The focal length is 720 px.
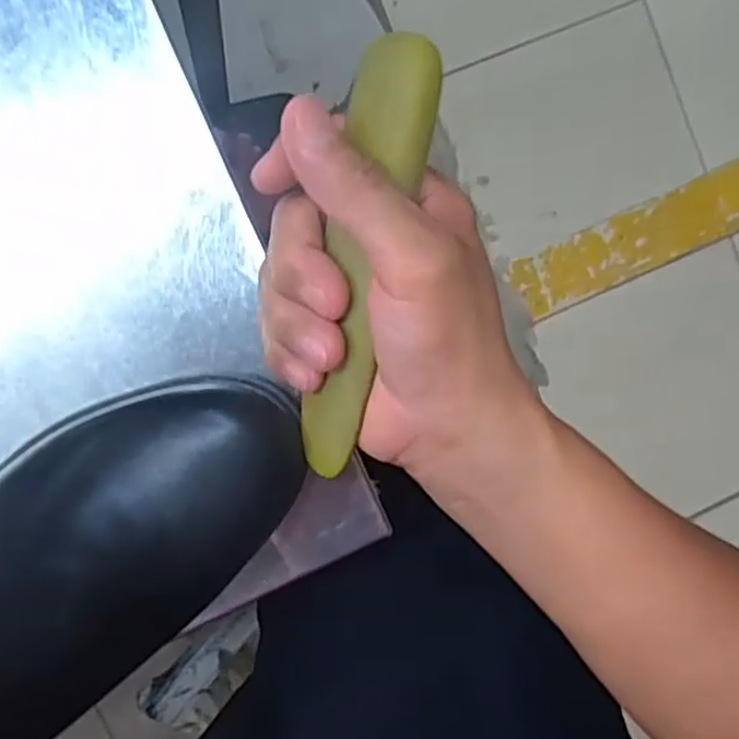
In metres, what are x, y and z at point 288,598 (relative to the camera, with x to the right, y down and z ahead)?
(-0.052, 0.147, 0.464)

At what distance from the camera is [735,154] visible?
1.140 m

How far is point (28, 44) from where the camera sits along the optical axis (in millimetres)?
291

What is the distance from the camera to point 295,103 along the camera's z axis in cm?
23.0

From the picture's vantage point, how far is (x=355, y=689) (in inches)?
17.96

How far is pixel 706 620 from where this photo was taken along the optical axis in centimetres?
28.2

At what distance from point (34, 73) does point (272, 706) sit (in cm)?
36.8

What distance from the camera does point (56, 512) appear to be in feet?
0.895

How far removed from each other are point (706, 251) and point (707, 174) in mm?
123

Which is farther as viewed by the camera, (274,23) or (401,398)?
(274,23)

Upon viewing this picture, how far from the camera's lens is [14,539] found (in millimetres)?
255

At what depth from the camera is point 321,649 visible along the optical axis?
461 millimetres

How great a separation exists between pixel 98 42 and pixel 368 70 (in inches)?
4.91

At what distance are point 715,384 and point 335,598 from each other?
0.942 m

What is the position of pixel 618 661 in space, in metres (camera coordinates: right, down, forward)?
(0.105, 0.123, 0.304)

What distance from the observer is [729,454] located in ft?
3.993

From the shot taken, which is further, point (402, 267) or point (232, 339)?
point (232, 339)

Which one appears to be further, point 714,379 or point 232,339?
point 714,379

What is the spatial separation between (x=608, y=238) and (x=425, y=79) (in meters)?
0.974

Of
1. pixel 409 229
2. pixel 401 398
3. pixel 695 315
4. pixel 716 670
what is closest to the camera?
pixel 409 229

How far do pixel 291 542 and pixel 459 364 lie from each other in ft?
0.429

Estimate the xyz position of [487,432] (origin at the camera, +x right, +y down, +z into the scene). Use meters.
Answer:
(0.041, 0.022, 0.252)

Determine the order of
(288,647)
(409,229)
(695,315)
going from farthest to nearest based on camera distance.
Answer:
(695,315) → (288,647) → (409,229)
